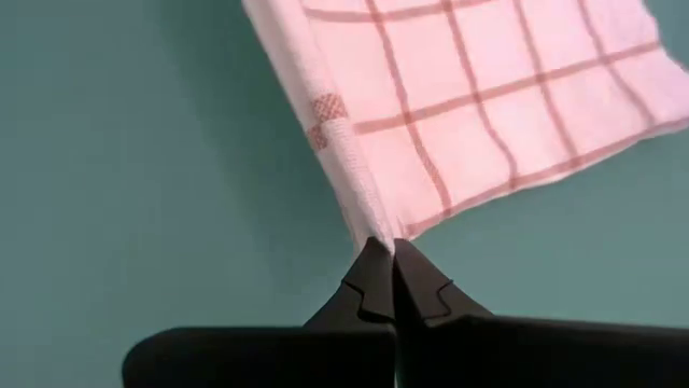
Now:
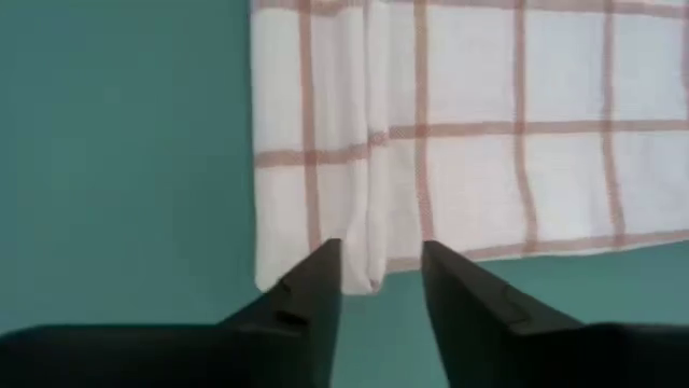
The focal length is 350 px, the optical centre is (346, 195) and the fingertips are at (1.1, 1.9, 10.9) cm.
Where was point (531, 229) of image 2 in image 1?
[512, 168]
